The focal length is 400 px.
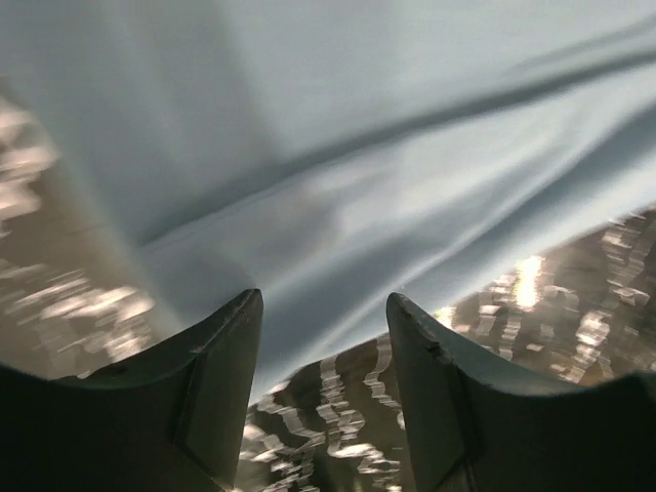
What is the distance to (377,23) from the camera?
13.7 centimetres

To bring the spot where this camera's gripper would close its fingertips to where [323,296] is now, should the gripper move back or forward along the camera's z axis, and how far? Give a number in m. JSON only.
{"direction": "forward", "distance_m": 0.045}

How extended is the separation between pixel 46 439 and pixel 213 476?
2.28 inches

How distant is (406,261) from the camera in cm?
19.8

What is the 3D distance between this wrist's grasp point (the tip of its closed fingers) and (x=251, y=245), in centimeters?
4.1

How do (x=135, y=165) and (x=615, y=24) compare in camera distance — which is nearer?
(x=135, y=165)

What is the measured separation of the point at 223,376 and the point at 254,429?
0.526ft

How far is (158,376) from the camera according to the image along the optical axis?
0.068 metres

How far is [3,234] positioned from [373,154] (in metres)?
0.136

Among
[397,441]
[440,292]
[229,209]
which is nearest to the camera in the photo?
[229,209]

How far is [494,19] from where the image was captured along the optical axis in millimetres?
151

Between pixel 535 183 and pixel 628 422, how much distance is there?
18.6 cm

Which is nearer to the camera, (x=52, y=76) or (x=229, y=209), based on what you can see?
(x=52, y=76)

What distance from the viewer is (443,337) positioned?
98mm

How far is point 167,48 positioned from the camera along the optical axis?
0.120 m

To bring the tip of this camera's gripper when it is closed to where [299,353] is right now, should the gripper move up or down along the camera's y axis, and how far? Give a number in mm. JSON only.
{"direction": "down", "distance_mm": 33}

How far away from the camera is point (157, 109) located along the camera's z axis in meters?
0.127

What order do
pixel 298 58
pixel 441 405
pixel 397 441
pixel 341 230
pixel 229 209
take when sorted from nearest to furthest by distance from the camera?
pixel 441 405 → pixel 298 58 → pixel 229 209 → pixel 341 230 → pixel 397 441

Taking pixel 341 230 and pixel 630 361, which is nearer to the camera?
pixel 341 230

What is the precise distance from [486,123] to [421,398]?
5.01 inches

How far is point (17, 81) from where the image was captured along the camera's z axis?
113 mm

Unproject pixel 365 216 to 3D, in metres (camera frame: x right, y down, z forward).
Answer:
(0.016, -0.015, 0.179)

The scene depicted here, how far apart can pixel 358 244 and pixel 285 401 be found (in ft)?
0.357

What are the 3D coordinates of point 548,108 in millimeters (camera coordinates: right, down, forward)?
(100, -65, 181)

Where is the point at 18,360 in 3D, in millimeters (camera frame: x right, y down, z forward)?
(-126, 45, 161)

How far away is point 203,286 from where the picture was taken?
169 millimetres

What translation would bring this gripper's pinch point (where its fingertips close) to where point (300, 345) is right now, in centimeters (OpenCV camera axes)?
(-1.2, 2.9, 5.1)
